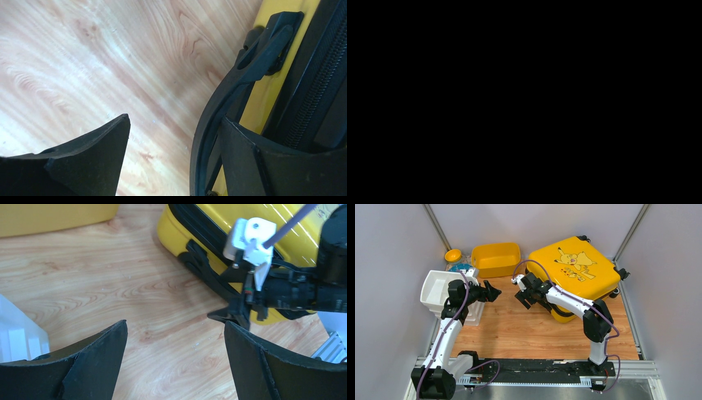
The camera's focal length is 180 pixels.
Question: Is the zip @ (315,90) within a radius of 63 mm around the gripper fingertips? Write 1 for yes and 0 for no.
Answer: 0

